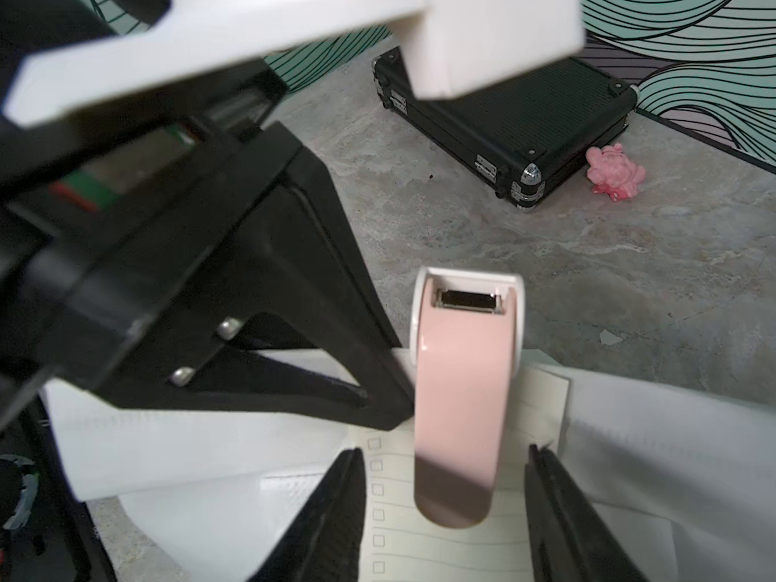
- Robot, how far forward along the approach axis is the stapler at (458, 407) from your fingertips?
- 1.4 cm
